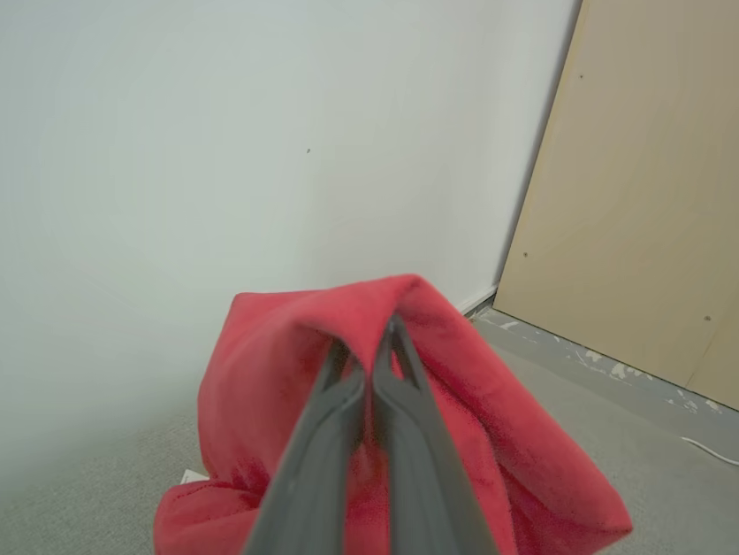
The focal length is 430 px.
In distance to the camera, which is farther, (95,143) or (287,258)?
(287,258)

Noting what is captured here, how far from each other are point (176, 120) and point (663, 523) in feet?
2.011

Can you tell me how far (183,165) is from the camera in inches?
17.97

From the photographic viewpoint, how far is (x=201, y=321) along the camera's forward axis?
21.15 inches

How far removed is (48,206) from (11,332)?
0.398 feet

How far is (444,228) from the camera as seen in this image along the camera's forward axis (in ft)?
3.000

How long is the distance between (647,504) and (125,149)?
61.1cm

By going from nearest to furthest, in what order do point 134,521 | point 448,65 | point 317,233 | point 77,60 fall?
1. point 134,521
2. point 77,60
3. point 317,233
4. point 448,65

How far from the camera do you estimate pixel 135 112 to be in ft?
1.325

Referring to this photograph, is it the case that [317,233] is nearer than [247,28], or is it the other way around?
[247,28]

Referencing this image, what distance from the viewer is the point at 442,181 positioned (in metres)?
0.842

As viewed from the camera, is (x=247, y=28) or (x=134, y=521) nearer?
(x=134, y=521)

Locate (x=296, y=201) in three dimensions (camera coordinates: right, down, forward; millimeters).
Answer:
(-99, -103, 591)

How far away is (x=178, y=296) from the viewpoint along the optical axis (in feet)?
1.648

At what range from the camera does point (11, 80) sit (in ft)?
1.067

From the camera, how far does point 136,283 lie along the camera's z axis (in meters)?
0.457

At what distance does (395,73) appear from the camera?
2.118 feet

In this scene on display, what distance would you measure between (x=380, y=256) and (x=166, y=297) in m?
0.392

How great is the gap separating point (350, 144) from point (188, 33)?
0.264 m

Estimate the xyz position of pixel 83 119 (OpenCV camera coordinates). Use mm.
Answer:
(-248, -138, 372)

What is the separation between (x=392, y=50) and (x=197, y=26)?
294mm

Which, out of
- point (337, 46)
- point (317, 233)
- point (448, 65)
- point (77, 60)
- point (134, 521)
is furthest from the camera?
point (448, 65)

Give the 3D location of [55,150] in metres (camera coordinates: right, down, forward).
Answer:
(-0.269, -0.109, 0.364)
